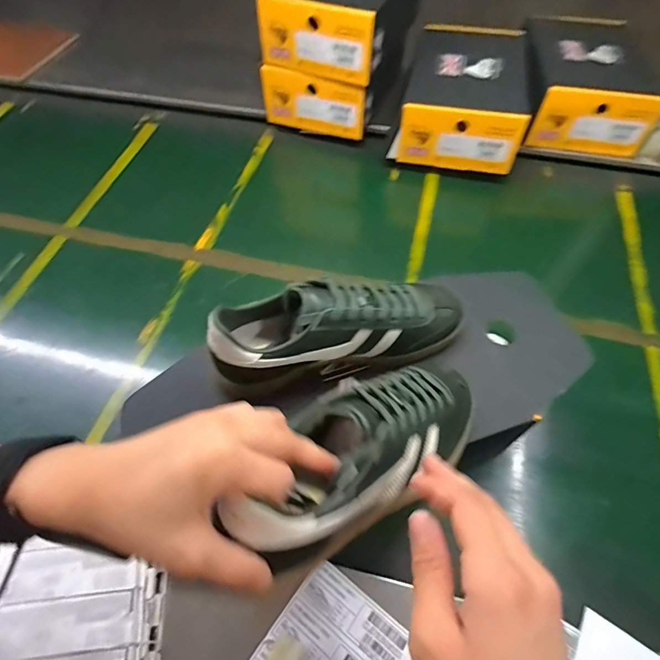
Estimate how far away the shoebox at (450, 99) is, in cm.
77.7
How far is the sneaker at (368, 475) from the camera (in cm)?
32.5
